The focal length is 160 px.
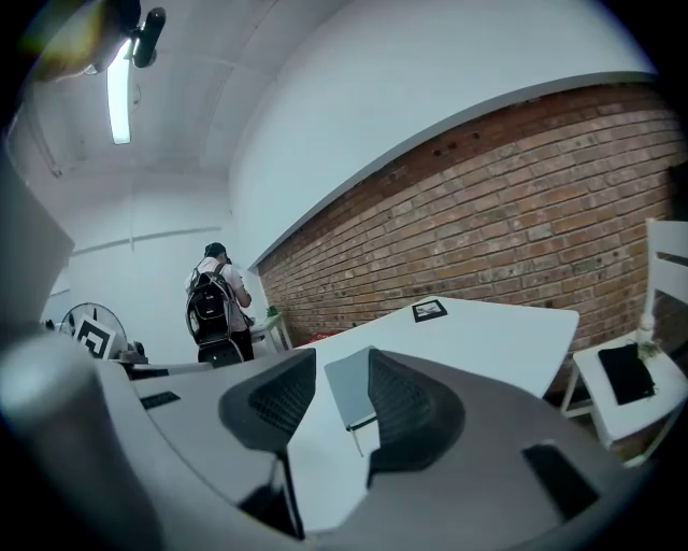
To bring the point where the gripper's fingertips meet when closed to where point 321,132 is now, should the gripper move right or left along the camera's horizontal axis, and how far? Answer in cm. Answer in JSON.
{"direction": "left", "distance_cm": 13.0}

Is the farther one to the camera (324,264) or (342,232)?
(324,264)

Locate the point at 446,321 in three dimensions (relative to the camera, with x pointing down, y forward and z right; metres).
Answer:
(0.149, 0.438, 0.310)

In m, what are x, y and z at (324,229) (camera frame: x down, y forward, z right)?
(-0.303, 1.122, -0.150)

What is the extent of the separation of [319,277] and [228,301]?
67.2cm

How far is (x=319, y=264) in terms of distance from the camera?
1223 mm

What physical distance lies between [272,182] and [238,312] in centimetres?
108.0

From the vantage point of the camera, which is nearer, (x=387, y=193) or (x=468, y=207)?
(x=468, y=207)

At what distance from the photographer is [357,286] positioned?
1.027 metres

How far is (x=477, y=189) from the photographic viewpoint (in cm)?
51.1

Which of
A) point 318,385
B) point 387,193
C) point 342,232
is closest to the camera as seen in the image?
point 318,385

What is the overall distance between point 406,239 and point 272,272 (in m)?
1.573

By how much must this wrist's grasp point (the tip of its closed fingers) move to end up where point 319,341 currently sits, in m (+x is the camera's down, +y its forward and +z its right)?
(0.228, 0.518, -0.096)

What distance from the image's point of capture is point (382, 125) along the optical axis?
0.569 meters

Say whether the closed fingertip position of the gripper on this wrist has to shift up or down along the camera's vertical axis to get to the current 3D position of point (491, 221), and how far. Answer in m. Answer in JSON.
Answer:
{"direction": "up", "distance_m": 0.259}

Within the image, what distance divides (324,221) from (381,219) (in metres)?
0.444

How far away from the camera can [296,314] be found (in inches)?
64.48

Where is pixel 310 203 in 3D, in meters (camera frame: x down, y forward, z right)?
(-0.429, 0.960, -0.220)

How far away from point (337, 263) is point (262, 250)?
92.1cm

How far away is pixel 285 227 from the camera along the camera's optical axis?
1192mm

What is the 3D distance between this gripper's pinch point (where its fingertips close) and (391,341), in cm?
40.3

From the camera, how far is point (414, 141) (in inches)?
21.44

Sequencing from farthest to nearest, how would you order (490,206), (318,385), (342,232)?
(342,232)
(490,206)
(318,385)

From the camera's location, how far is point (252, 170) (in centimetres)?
143.3

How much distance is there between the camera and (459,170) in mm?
537

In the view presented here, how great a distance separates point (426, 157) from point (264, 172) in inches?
52.66

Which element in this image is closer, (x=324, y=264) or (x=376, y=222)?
(x=376, y=222)
